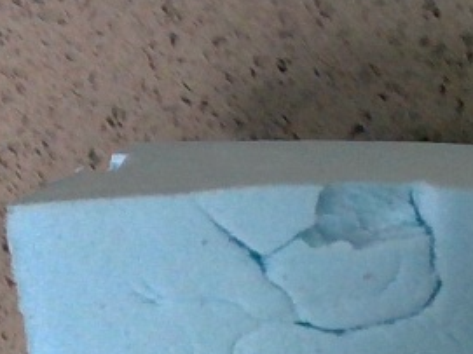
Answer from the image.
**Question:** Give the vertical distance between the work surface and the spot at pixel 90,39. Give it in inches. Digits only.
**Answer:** 0.0

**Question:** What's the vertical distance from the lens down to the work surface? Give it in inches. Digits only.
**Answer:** 5.4

